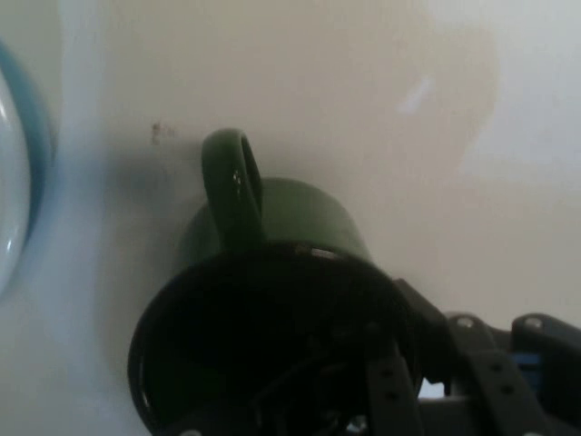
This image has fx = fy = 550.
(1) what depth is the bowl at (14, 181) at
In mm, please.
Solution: ~203 mm
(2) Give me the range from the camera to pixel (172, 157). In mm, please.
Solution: ~235 mm
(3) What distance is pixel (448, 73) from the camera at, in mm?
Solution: ~225 mm
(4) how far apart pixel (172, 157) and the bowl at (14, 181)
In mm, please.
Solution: ~61 mm
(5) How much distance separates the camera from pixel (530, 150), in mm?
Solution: ~232 mm
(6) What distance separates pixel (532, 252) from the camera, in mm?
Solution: ~242 mm
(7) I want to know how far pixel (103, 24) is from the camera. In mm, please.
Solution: ~222 mm
